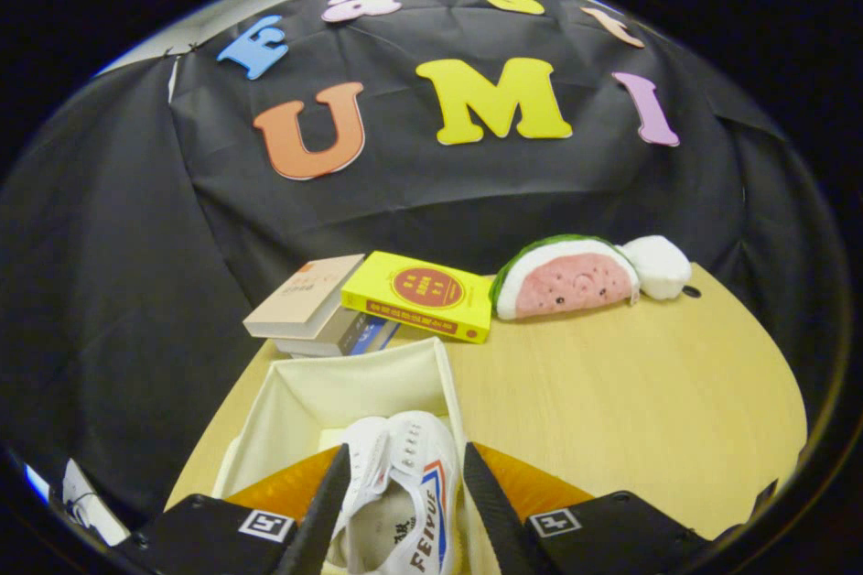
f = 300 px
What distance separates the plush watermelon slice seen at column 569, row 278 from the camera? Around 0.446 meters
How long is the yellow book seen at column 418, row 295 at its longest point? Around 0.252 meters
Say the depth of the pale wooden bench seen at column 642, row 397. Around 0.297 meters
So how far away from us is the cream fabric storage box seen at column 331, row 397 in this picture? Around 0.318 meters
